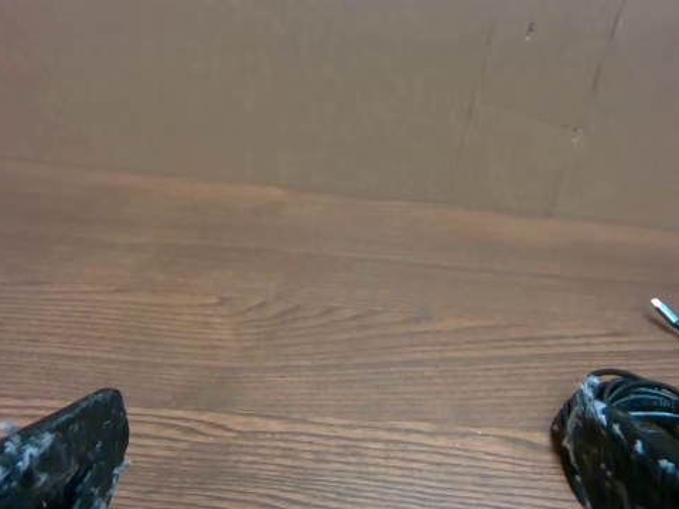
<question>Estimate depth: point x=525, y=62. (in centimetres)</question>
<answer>54.0 cm</answer>
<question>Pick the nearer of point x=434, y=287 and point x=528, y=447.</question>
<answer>Point x=528, y=447</answer>
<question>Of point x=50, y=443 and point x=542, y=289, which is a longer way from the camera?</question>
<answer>Point x=542, y=289</answer>
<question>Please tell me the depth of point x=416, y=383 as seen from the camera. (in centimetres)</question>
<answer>33.4 cm</answer>
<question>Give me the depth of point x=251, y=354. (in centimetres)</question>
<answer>34.5 cm</answer>
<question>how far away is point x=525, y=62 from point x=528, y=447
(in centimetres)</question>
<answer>44.4 cm</answer>
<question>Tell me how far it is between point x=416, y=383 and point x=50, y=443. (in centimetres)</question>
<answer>28.7 cm</answer>
